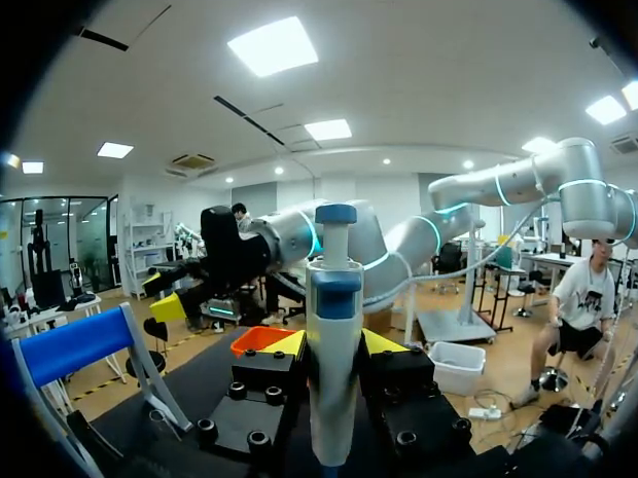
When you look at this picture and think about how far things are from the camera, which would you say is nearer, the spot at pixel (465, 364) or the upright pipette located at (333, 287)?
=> The upright pipette located at (333, 287).
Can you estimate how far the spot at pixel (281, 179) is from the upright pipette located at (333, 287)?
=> 5.88 m.
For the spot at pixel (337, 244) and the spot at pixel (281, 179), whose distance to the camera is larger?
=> The spot at pixel (281, 179).
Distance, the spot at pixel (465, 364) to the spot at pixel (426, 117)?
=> 2.88 m.
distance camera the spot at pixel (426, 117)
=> 2.36 m.
